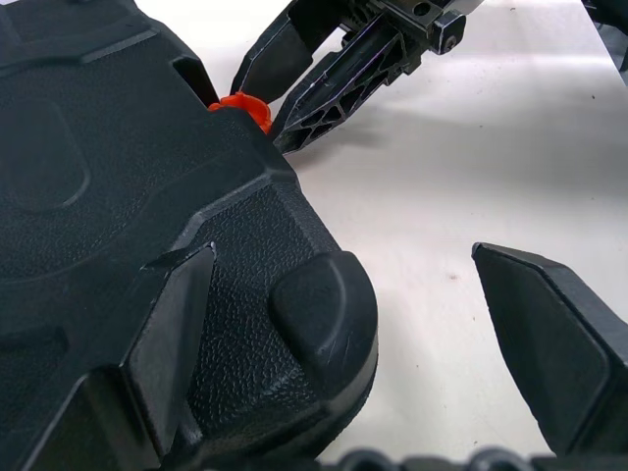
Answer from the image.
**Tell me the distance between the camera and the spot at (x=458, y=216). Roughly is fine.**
Maybe 180 mm.

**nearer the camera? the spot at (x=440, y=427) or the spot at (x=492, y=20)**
the spot at (x=440, y=427)

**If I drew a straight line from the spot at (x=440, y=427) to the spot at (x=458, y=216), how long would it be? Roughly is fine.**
They're about 92 mm apart.

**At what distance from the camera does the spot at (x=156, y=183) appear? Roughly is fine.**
I'd say 124 mm.

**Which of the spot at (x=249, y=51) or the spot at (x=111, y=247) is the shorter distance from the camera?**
The nearer one is the spot at (x=111, y=247).

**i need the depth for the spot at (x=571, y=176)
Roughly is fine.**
The spot at (x=571, y=176) sits about 192 mm away.

